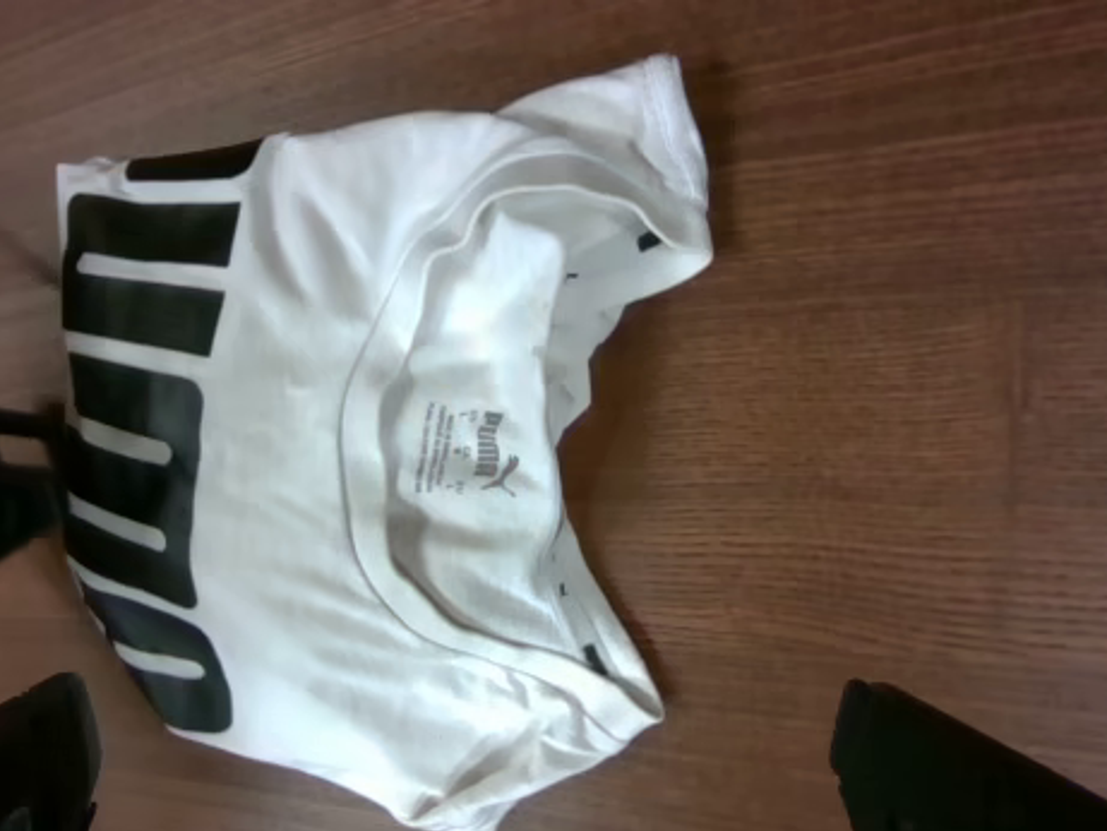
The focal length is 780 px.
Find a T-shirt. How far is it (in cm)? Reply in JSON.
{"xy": [349, 289], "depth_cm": 24.1}
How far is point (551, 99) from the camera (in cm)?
21.6
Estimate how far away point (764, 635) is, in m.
0.25
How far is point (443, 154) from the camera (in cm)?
22.4
